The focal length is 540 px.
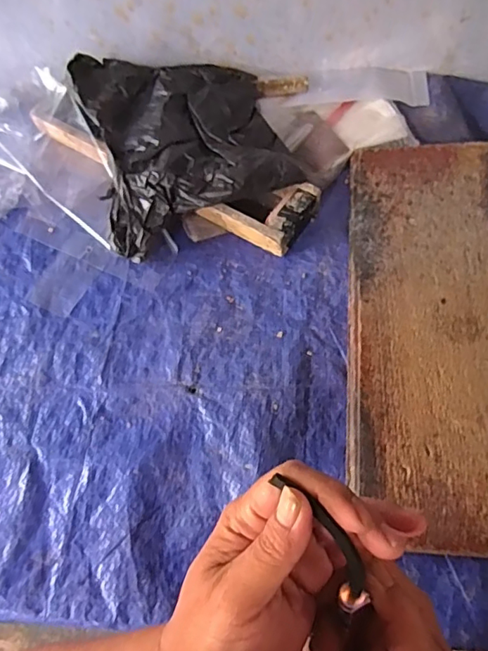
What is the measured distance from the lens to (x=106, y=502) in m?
0.547

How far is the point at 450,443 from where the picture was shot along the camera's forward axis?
0.505 m

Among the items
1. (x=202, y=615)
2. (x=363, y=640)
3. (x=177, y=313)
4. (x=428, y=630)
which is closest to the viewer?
(x=202, y=615)

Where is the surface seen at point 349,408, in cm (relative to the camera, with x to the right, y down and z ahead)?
(10.9, 8.7, 54.5)

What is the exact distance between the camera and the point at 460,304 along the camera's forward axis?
0.571 m

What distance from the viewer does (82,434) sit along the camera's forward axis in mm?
586

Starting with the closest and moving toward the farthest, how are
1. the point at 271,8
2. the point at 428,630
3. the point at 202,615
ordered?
the point at 202,615, the point at 428,630, the point at 271,8

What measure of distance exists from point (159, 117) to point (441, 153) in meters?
0.367

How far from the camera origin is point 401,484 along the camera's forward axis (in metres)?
0.494

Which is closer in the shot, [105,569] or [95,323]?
[105,569]

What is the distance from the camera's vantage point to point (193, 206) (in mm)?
663

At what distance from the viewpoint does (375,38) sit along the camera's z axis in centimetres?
74.2

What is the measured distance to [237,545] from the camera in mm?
262

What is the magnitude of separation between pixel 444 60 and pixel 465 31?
1.85 inches

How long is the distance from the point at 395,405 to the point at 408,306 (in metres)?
0.115

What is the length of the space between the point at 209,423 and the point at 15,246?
36.3 centimetres

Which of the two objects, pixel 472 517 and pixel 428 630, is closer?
pixel 428 630

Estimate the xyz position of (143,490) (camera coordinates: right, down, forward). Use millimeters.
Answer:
(-101, 168, 546)

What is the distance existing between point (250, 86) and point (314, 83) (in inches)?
3.69

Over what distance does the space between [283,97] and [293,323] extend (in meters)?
0.363

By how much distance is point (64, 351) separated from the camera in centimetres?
64.0

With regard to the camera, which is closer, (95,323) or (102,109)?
(95,323)

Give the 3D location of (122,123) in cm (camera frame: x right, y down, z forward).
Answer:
(-16.2, -27.1, 74.4)
